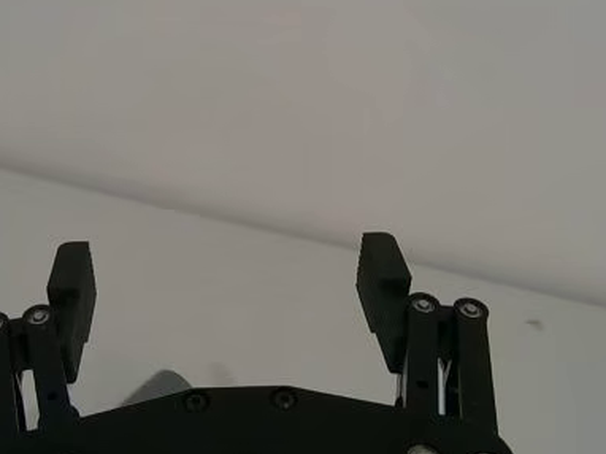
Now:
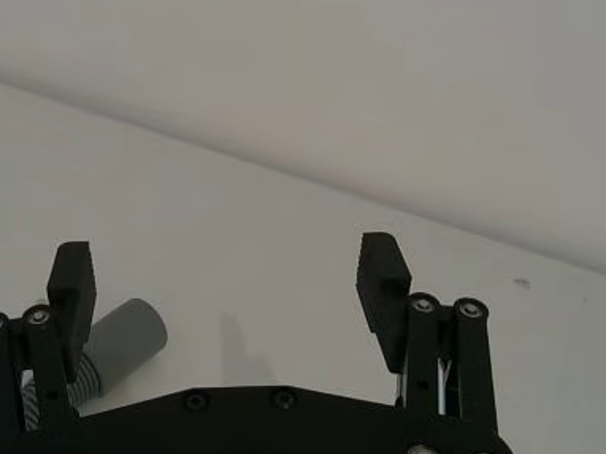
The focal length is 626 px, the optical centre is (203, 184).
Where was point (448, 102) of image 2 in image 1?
[430, 164]
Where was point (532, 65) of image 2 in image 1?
[502, 122]
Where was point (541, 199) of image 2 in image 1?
[531, 245]
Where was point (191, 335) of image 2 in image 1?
hidden
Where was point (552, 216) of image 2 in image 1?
[545, 261]
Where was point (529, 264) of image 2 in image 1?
[531, 309]
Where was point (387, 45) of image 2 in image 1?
[367, 117]
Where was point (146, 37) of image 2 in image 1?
[138, 133]
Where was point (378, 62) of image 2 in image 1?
[360, 134]
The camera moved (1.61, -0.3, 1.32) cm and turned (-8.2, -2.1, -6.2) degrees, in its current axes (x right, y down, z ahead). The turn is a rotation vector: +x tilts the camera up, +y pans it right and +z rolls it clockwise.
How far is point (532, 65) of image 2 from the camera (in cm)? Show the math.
In image 1: (502, 122)
Lens distortion: small
Corrected for the turn = (502, 122) rotated by (8.2, 2.1, 6.2) degrees = (548, 63)
Shift in x = 548 - 532 = 16 px
Pixels from centre = 548 - 203 = 345 px
Depth = (focal length × move right - pixels from centre × move ahead) / shift = (626 × 1.61 - 345 × 1.32) / 16 = (1007.86 - 455.4) / 16 = 552.46 / 16 = 34.5 cm
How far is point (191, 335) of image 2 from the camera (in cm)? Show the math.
In image 1: hidden, so can't triangulate
Estimated depth ≈ 31.9 cm
